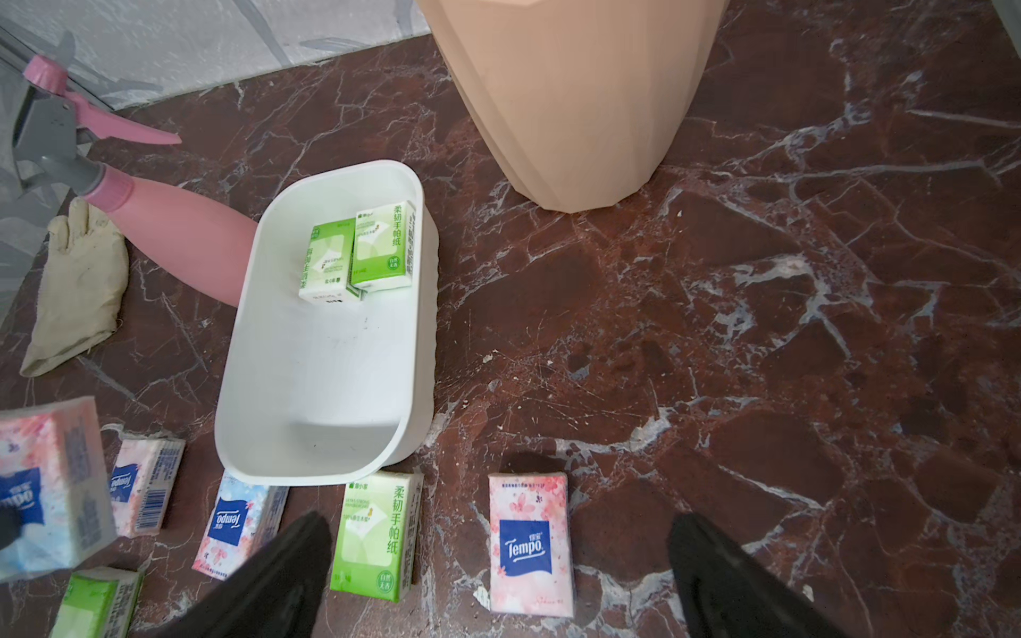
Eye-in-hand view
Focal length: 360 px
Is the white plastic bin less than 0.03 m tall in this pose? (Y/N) N.
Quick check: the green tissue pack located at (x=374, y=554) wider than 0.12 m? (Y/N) N.
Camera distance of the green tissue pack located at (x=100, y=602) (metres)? 0.293
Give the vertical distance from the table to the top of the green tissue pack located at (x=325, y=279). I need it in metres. 0.035
